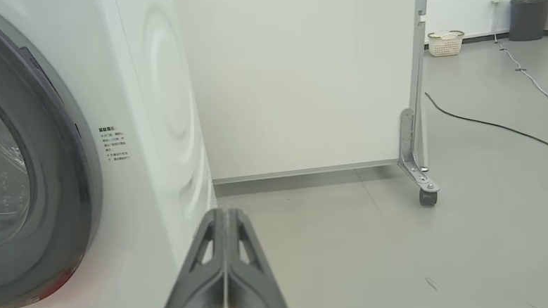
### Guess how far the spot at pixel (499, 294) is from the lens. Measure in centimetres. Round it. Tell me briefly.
69 cm or so.

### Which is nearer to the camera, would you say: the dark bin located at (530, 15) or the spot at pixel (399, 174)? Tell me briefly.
The spot at pixel (399, 174), it seems.

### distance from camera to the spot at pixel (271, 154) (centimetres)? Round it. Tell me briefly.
Roughly 104 cm.

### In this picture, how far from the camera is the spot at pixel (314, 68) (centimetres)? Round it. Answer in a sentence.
It's about 93 cm away.

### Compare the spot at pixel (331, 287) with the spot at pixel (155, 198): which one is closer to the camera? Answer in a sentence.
The closer one is the spot at pixel (155, 198).

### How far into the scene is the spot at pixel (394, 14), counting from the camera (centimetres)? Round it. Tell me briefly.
89 cm.

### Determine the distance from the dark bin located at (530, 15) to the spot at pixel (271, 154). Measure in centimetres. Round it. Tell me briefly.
Roughly 228 cm in a straight line.

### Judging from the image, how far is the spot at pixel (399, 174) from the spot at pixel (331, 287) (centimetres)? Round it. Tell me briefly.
About 53 cm apart.

